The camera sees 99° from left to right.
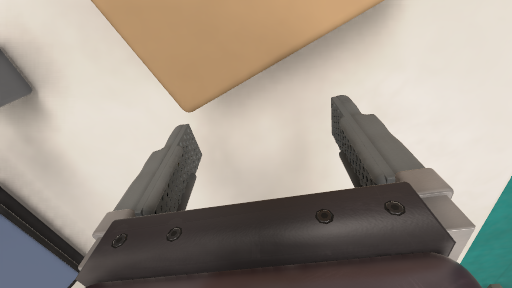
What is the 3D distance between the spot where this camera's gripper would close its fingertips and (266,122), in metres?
0.080

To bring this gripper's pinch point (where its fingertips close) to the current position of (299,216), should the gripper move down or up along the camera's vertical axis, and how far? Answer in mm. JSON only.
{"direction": "down", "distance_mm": 31}

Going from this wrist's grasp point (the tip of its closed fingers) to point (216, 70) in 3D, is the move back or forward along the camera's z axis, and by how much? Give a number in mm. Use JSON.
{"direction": "back", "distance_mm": 40}

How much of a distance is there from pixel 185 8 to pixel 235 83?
40mm

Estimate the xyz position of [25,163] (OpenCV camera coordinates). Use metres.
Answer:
(-0.279, 0.024, 0.267)

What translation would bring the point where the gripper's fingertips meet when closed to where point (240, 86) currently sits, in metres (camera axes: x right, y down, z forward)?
(-0.018, -0.044, 0.057)

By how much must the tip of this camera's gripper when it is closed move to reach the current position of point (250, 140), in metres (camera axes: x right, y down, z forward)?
(-0.010, 0.007, 0.091)

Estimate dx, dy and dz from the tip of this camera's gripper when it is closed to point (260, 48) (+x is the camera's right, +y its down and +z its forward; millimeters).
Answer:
(-1, -35, -46)

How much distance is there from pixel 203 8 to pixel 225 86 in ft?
0.119

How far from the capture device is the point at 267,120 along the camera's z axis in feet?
0.755

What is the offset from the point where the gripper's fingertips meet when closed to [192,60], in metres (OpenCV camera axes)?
(-0.035, -0.031, -0.043)

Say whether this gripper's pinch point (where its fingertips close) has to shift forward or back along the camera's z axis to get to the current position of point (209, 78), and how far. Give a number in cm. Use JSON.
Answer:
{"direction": "back", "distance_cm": 3.8}

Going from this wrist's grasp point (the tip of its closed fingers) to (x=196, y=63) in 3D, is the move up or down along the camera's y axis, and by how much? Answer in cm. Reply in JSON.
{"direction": "up", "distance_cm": 3.0}

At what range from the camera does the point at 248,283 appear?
0.049 metres

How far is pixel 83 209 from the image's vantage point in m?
0.314

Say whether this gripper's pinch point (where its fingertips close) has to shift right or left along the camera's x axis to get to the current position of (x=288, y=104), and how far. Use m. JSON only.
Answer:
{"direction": "right", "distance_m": 0.029}

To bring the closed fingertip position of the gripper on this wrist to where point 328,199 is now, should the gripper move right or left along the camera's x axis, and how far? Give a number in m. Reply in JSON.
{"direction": "right", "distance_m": 0.017}

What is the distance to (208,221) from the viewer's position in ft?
0.216

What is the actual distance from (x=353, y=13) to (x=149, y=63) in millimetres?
100

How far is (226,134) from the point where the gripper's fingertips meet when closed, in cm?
9.4
